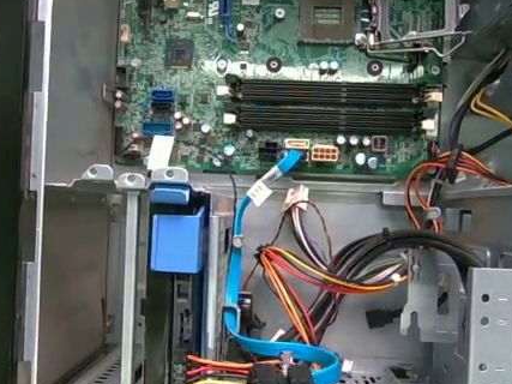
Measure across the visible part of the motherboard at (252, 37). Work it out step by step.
Actual size ≈ 23.9 cm
Edges: (120, 32), (448, 46)
Size in pixels = √((448 - 120)² + (46 - 32)²) = 328 px
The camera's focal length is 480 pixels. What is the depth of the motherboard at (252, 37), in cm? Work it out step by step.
Depth = focal length × actual size / size in pixels = 480 × 23.9 / 328 = 35.0 cm
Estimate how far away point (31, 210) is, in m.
0.210
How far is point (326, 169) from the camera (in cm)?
35.2
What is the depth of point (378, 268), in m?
0.342
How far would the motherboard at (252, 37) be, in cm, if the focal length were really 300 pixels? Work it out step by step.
Depth = focal length × actual size / size in pixels = 300 × 23.9 / 328 = 21.9 cm
